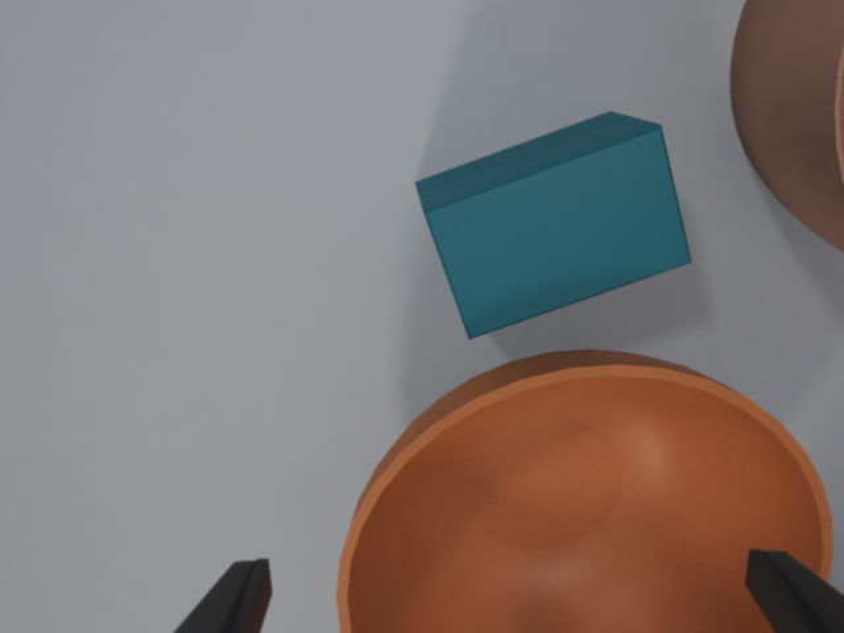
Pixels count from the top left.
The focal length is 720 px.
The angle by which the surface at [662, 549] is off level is 42°.
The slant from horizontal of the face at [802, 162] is 89°.
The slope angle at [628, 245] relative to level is 0°.
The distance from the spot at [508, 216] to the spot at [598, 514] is 12.9 cm.
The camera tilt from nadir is 21°.
